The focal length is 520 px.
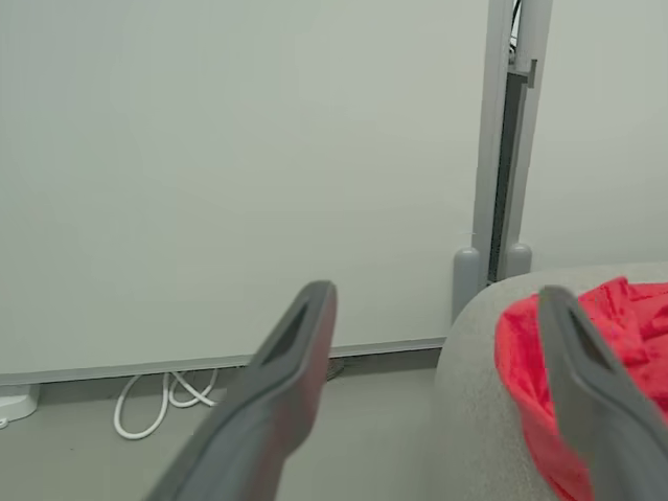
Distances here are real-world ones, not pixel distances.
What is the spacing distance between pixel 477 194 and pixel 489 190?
0.060 feet

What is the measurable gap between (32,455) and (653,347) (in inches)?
32.31

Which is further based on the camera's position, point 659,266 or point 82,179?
point 82,179

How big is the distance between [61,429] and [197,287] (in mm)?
307

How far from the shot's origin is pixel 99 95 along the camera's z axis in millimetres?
628

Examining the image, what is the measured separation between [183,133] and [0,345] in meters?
0.415

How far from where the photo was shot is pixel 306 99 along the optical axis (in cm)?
62.6

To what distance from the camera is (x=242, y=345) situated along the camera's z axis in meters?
0.794

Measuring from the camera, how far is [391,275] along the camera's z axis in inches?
29.14

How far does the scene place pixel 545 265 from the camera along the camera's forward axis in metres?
0.734

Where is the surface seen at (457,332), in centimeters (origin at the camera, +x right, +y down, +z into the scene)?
(11.4, 7.6, 46.1)

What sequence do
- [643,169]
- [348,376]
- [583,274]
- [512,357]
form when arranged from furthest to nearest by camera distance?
[348,376] > [643,169] > [583,274] > [512,357]

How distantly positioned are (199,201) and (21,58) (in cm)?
22.8

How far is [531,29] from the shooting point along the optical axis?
1.907 ft

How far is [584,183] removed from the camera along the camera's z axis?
0.670 m

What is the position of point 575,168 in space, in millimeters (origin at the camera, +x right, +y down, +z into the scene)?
(331, -115, 660)

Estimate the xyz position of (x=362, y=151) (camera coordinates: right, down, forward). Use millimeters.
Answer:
(36, -125, 654)

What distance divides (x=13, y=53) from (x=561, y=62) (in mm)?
613

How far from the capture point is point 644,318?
11.12 inches

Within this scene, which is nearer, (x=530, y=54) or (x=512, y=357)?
(x=512, y=357)

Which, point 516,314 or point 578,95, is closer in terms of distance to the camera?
point 516,314

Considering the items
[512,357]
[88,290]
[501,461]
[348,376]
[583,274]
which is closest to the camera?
[512,357]

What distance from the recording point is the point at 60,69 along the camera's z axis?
616mm
